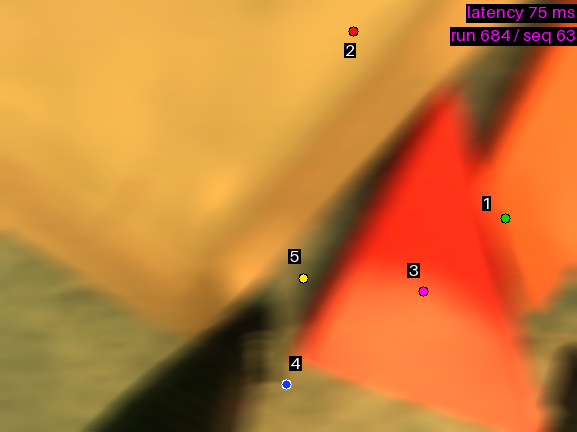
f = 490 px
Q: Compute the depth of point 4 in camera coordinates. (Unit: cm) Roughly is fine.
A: 13
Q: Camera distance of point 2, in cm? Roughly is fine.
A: 9
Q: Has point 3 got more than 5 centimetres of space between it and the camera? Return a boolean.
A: True
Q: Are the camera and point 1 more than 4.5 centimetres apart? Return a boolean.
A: True
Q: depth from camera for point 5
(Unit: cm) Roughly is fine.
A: 11
